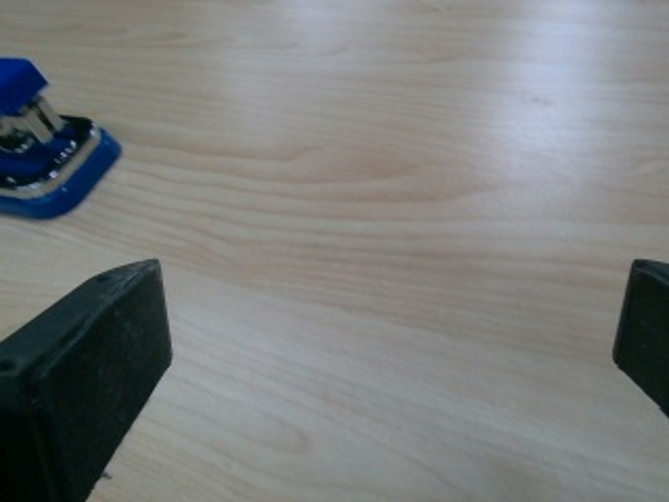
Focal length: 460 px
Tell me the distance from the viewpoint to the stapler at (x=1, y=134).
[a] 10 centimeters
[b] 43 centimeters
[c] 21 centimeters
[c]

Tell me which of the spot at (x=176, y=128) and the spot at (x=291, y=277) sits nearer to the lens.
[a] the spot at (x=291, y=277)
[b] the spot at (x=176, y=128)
[a]

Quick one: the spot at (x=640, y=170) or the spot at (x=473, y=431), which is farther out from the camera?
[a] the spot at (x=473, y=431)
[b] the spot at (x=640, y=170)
[b]

